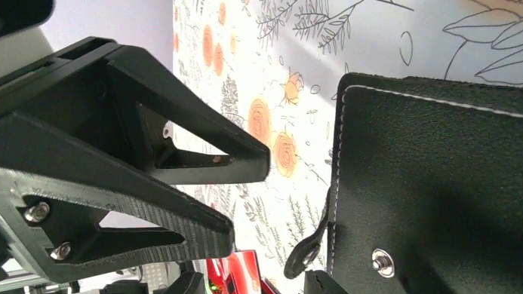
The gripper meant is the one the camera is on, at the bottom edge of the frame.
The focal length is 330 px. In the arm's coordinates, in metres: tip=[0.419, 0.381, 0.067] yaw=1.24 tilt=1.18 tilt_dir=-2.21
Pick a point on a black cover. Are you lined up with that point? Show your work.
Black cover: at (449, 197)
Going straight down, the gripper lands at: (354, 265)
Error right in the picture ≈ 0.033 m
Error up in the picture ≈ 0.030 m
Picture right, in the arm's axes = (cos(yaw), sin(yaw)) = (cos(1.24), sin(1.24)) = (0.325, 0.946)
Picture up, in the arm's axes = (-sin(yaw), cos(yaw)) = (-0.946, 0.325)
Move = error right · picture right + error up · picture up = 0.033 · (0.325, 0.946) + 0.030 · (-0.946, 0.325) = (-0.018, 0.041) m
Target = tip + move = (0.419, 0.381) + (-0.018, 0.041) = (0.401, 0.422) m
Distance to move = √((-0.018)² + 0.041²) = 0.045 m
Lined up (within 0.02 m)? 0.045 ≥ 0.02, so no
